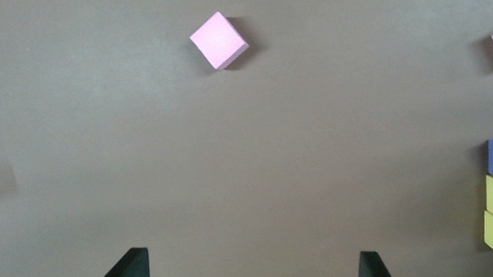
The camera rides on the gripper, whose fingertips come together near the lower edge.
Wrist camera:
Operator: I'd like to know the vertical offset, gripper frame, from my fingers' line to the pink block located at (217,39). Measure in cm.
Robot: up 17.3
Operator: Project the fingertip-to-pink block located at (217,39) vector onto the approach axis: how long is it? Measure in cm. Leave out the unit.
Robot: 38.8
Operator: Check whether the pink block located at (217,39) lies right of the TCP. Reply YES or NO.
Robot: NO
